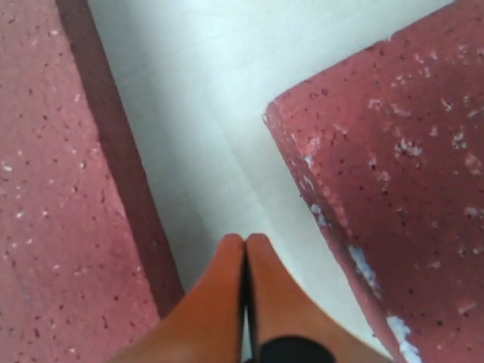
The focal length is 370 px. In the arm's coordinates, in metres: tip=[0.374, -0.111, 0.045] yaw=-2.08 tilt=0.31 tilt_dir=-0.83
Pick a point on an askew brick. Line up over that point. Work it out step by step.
Askew brick: at (45, 189)
Where the gripper would land: (232, 227)
Gap right in the image ≈ -0.062 m
Gap up in the image ≈ 0.024 m
Image right, in the arm's axes = (cos(yaw), sin(yaw)) = (cos(-2.08), sin(-2.08)) = (-0.487, -0.873)
Image up, in the arm's axes = (-sin(yaw), cos(yaw)) = (0.873, -0.487)
Move = gap right × image right + gap up × image up = -0.062 × (-0.487, -0.873) + 0.024 × (0.873, -0.487) = (0.051, 0.042) m
Goal = tip + move = (0.374, -0.111) + (0.051, 0.042) = (0.425, -0.069) m
Length of the move = √(0.051² + 0.042²) = 0.066 m
Lined up before the move (within 0.02 m)? 0.066 ≥ 0.02, so no
